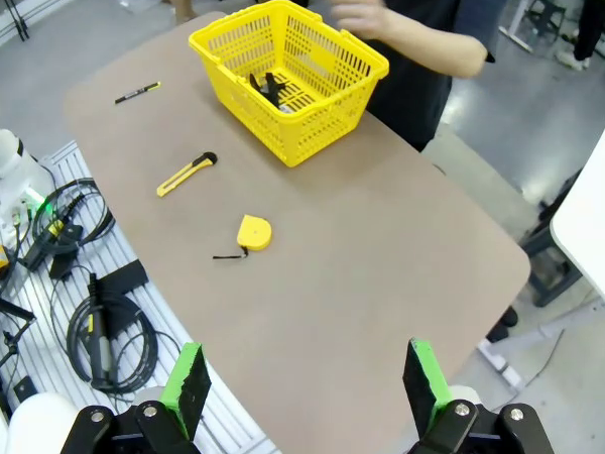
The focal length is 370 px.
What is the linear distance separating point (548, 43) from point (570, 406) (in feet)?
10.543

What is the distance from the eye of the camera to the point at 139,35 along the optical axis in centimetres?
243.9

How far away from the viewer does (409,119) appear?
90.2 cm

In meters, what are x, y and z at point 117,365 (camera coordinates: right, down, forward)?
(-0.398, 0.294, 0.679)

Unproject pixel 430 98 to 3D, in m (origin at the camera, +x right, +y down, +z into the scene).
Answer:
(0.318, -0.324, 0.845)

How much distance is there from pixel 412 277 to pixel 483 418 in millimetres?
567

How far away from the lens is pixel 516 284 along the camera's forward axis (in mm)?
632

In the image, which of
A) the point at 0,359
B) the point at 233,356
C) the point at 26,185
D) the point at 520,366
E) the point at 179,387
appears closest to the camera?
the point at 179,387

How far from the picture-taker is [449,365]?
56.2 cm

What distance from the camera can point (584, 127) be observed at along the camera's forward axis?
2183mm

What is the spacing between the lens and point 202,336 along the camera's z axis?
58.2 cm

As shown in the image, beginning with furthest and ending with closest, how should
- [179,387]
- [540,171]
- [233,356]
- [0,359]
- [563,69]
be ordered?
[563,69]
[540,171]
[0,359]
[233,356]
[179,387]

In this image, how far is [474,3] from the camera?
0.578 m

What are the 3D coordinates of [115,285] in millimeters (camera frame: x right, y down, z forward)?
(-427, 130, 756)

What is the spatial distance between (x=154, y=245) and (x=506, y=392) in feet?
5.091

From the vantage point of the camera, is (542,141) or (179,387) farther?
(542,141)

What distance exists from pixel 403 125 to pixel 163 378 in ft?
2.759

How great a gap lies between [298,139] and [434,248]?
1.058ft

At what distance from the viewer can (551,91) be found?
2332 millimetres

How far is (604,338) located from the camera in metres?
1.437

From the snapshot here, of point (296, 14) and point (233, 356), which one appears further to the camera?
point (296, 14)

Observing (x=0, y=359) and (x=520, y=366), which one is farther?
(x=520, y=366)

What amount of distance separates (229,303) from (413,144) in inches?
26.80
